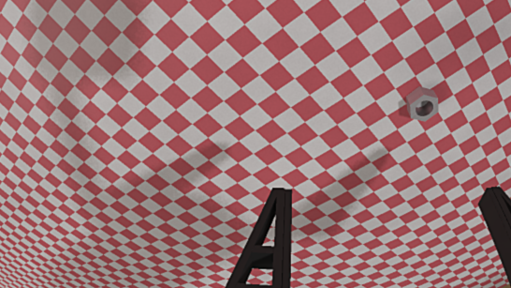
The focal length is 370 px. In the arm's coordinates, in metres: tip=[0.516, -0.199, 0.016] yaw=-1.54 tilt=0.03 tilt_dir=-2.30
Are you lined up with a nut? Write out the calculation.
Nut: at (425, 109)
Where the gripper would land: (367, 104)
Error right in the picture ≈ 0.027 m
Error up in the picture ≈ 0.000 m
Picture right, in the arm's axes = (cos(yaw), sin(yaw)) = (cos(-1.54), sin(-1.54)) = (0.031, -1.000)
Picture up, in the arm's axes = (-sin(yaw), cos(yaw)) = (1.000, 0.031)
Move = error right × picture right + error up × picture up = 0.027 × (0.031, -1.000) + 0.000 × (1.000, 0.031) = (0.001, -0.027) m
Goal = tip + move = (0.516, -0.199) + (0.001, -0.027) = (0.517, -0.226) m
Distance to move = √(0.001² + (-0.027)²) = 0.027 m
Lined up (within 0.02 m)? 0.027 ≥ 0.02, so no
